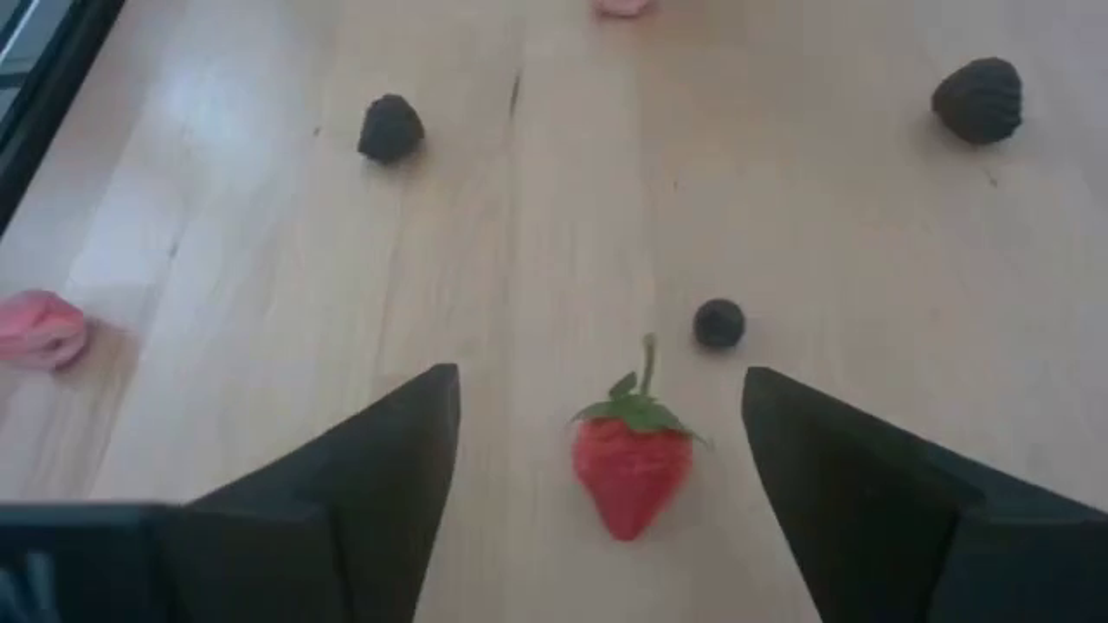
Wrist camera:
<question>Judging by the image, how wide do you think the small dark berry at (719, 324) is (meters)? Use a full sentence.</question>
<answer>To grasp the small dark berry at (719, 324), the gripper must open about 0.015 meters.</answer>
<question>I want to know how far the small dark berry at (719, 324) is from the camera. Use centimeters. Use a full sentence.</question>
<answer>The small dark berry at (719, 324) is at a depth of 16.5 centimeters.</answer>
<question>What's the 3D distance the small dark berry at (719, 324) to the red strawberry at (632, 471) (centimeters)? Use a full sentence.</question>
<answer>Measured in 3D, the distance from the small dark berry at (719, 324) to the red strawberry at (632, 471) is 5.5 centimeters.</answer>
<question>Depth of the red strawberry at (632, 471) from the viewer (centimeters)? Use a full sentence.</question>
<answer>The distance from the camera to the red strawberry at (632, 471) is 13.4 centimeters.</answer>
